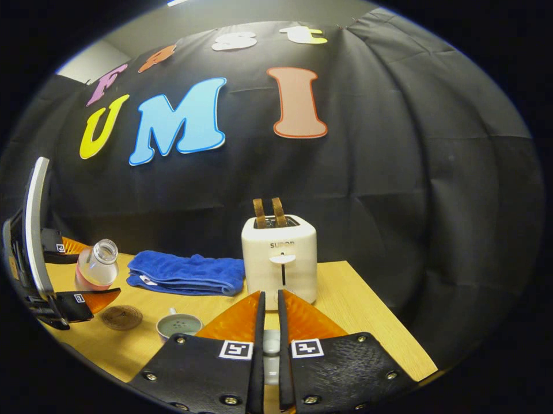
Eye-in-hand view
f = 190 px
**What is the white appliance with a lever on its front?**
It is a toaster.

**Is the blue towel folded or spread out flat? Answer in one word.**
Folded

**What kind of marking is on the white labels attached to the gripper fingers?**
Black-and-white square marker patterns

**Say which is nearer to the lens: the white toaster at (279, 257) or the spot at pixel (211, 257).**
the white toaster at (279, 257)

